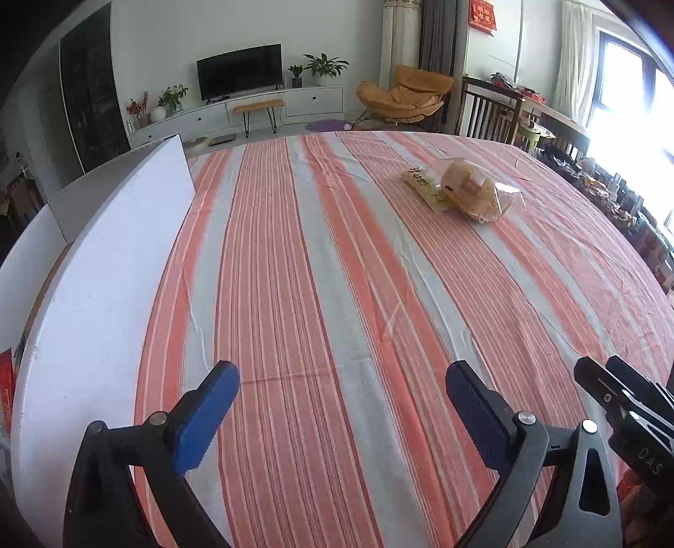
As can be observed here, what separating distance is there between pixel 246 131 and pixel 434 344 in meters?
2.67

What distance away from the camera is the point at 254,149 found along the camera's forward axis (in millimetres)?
433

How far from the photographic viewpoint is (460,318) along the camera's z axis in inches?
7.45

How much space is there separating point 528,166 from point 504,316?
0.54m

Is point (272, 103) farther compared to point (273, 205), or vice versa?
point (272, 103)

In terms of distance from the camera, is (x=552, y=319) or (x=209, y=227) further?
(x=209, y=227)

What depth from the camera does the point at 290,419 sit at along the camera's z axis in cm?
14.2

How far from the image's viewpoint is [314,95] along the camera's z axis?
2067 mm

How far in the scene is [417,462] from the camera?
12.3cm

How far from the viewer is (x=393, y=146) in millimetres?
436

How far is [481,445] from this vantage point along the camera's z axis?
2.69 inches

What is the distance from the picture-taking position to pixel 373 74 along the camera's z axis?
204.4cm

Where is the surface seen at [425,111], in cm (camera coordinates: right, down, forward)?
(62.7, -131.5, 151.1)

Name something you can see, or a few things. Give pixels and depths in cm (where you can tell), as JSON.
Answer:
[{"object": "red wall sign", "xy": [482, 15]}, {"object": "yellow-green snack packet", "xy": [422, 189], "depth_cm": 29.7}, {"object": "bagged bread", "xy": [473, 192], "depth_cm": 23.6}]

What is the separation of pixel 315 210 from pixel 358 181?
93 millimetres

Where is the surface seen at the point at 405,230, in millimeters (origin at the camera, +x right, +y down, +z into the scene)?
(68, -62, 260)

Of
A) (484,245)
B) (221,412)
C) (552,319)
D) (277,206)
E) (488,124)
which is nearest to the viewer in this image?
(221,412)

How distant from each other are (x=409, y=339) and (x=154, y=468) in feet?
0.55
